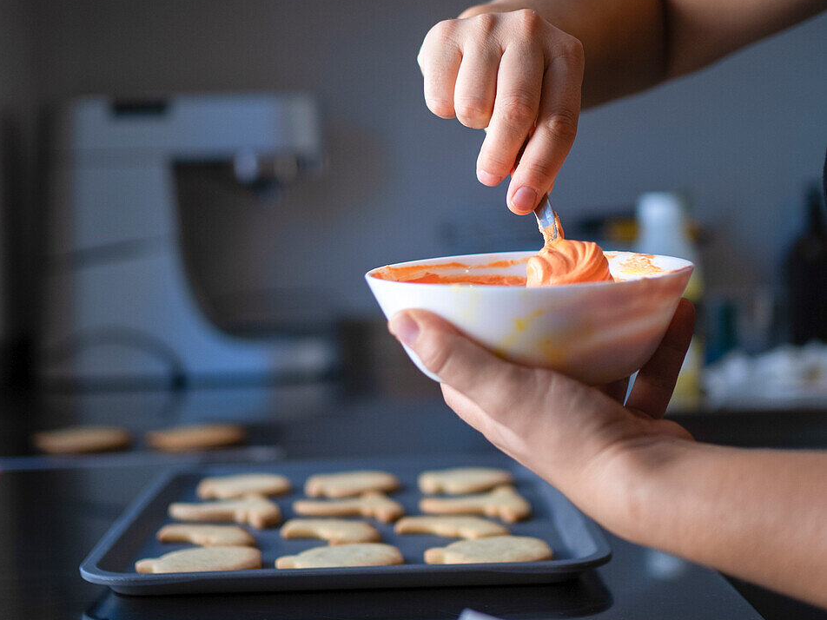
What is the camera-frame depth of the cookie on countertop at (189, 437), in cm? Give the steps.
Edges: (145, 441), (245, 434)
Real size across the line of sight ≈ 13.5 cm
Size in the image = sqrt((245 - 145)^2 + (441 - 434)^2) = 100 px
Focal length ≈ 1010 px
Depth = focal length * real size / size in the image = 1010 * 13.5 / 100 = 136.3 cm
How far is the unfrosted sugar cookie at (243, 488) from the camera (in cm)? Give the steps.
Edges: (196, 489), (290, 482)
Real size across the line of sight ≈ 9.9 cm
Size in the image = sqrt((290 - 196)^2 + (489 - 482)^2) = 94 px
Depth = focal length * real size / size in the image = 1010 * 9.9 / 94 = 106.4 cm
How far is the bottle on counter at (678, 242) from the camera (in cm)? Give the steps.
Edges: (653, 193), (699, 407)
Real size across the line of sight ≈ 36.8 cm
Size in the image = sqrt((699 - 653)^2 + (407 - 193)^2) = 219 px
Depth = focal length * real size / size in the image = 1010 * 36.8 / 219 = 169.7 cm
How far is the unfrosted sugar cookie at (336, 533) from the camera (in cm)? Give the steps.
Edges: (280, 531), (378, 531)
Real size across the line of sight ≈ 8.7 cm
Size in the image = 378 - 280 = 98 px
Depth = focal length * real size / size in the image = 1010 * 8.7 / 98 = 89.7 cm
